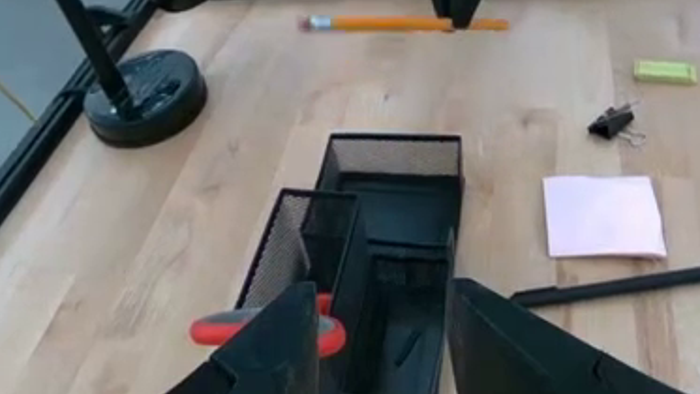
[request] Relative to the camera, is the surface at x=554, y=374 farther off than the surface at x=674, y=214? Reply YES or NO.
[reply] NO
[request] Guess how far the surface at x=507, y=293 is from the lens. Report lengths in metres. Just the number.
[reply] 0.422
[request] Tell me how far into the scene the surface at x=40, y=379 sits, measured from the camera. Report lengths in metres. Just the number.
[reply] 0.432
